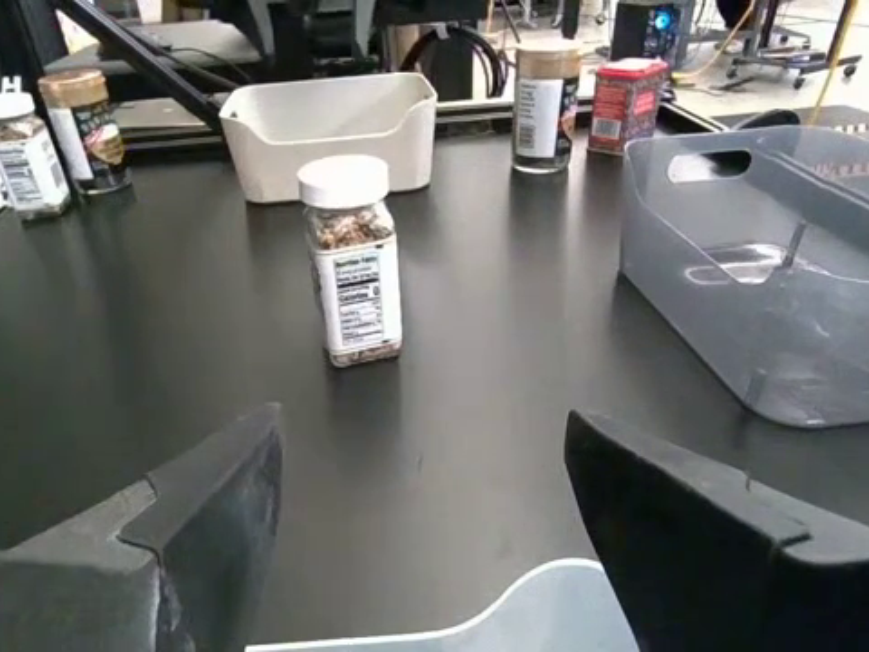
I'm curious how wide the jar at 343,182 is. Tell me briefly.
About 4.5 centimetres, judging by the image.
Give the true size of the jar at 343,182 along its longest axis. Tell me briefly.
11.3 centimetres, roughly.
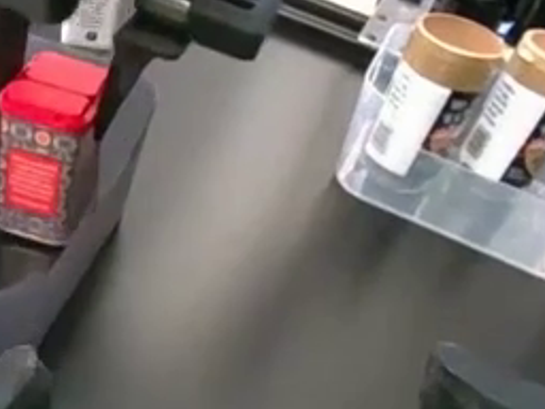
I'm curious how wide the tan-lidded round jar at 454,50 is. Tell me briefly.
About 5.3 centimetres, judging by the image.
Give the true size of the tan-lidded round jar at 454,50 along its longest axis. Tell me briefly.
10.9 centimetres, roughly.
